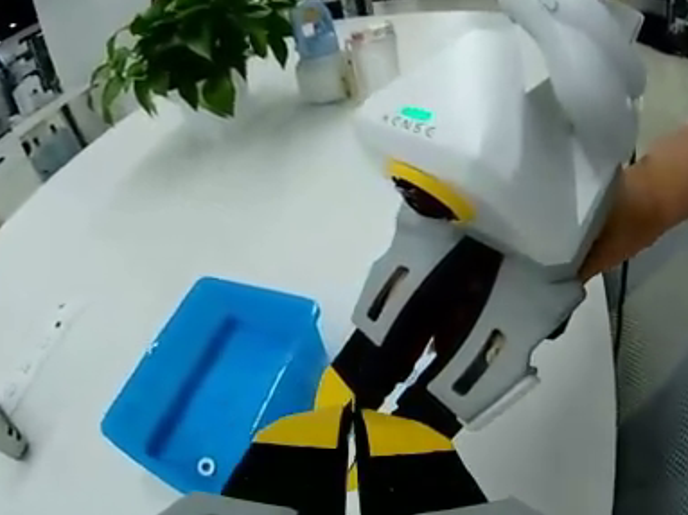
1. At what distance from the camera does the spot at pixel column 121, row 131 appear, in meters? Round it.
0.87 m
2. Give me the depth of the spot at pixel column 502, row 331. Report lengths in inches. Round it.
5 in
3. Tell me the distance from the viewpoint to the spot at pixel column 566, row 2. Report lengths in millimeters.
60 mm
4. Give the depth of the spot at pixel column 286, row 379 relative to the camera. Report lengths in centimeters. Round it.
25 cm
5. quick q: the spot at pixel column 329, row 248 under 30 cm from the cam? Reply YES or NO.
NO
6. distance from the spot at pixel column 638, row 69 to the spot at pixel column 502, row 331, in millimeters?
94 mm
